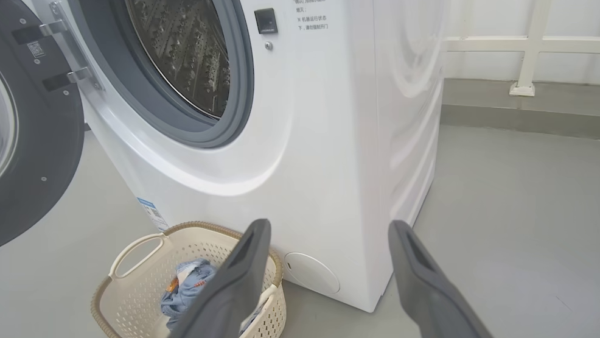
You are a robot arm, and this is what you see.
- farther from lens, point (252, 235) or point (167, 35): point (167, 35)
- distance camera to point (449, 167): 816 millimeters
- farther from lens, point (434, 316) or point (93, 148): point (93, 148)
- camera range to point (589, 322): 405 millimeters
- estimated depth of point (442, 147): 905 millimeters
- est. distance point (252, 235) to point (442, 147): 932 millimeters
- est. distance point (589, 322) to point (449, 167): 481 millimeters
